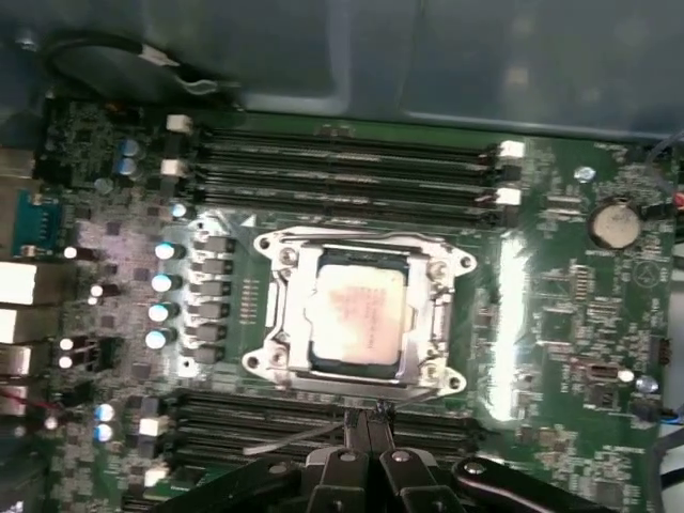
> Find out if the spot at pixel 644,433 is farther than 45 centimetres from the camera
no
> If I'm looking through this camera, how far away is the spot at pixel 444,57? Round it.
15 centimetres
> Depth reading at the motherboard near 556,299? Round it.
20 centimetres
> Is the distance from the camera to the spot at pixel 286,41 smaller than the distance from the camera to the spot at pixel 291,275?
yes
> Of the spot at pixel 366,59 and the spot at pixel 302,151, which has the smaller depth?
the spot at pixel 366,59
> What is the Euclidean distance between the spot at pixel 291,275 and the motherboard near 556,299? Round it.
13 centimetres
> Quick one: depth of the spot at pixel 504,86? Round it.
16 centimetres
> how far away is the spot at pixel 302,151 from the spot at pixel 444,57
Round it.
8 centimetres
